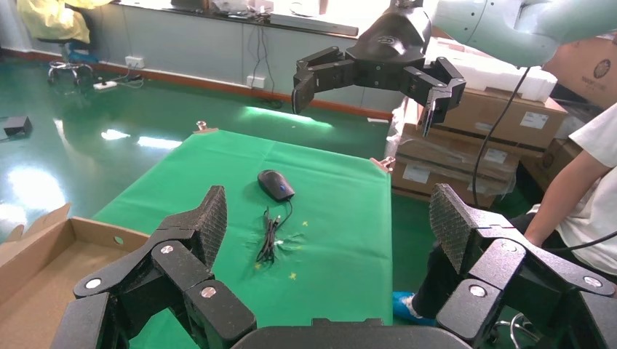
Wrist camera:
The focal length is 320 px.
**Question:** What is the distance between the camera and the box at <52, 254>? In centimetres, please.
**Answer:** 52.2 centimetres

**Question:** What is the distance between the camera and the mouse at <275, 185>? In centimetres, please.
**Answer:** 73.9 centimetres

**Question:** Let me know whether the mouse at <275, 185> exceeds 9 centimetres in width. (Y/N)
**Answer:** N

